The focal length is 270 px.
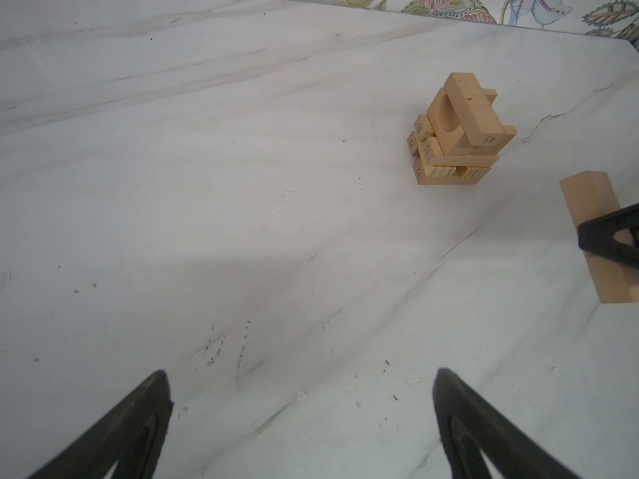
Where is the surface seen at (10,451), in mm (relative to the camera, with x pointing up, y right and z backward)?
(-129, -200, -165)

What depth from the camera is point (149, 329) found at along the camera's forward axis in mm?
210

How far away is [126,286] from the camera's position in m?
0.219

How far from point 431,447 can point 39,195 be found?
0.395 meters

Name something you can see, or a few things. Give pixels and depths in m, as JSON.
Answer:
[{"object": "curved arch block", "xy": [441, 121], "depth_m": 0.286}, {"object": "top block", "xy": [475, 109], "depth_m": 0.249}]

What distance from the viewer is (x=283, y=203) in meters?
0.278

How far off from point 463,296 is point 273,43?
0.394 metres

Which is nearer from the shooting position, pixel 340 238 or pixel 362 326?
pixel 362 326

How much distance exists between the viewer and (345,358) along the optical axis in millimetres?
230

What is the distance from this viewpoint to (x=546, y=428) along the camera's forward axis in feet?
0.781

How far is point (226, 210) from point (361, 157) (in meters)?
0.166

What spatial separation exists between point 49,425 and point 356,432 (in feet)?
0.708

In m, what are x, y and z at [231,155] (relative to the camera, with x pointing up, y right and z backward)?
(0.088, -0.098, -0.290)

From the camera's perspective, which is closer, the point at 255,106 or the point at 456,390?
the point at 456,390

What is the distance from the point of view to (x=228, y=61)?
13.71 inches

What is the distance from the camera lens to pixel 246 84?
13.29 inches

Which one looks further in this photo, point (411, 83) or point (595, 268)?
point (411, 83)

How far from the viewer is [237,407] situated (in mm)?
202
